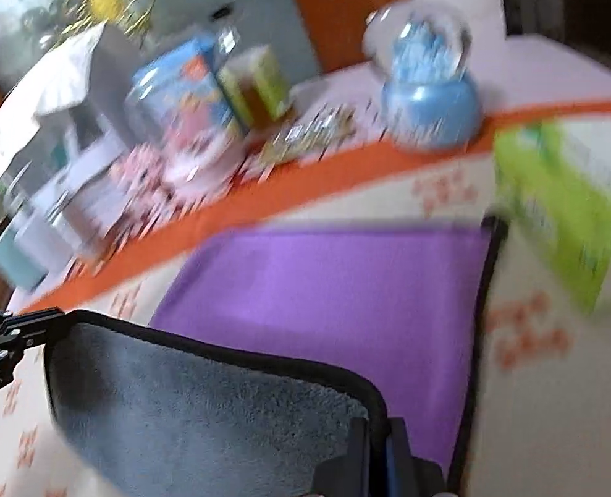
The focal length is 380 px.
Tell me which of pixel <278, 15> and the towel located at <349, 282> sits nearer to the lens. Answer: the towel located at <349, 282>
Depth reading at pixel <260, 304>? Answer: about 29.0 centimeters
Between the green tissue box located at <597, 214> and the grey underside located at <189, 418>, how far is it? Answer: about 25.0 centimeters
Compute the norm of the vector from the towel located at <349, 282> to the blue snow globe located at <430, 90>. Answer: about 19.3 centimeters
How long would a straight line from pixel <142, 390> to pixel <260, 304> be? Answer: about 11.7 centimeters
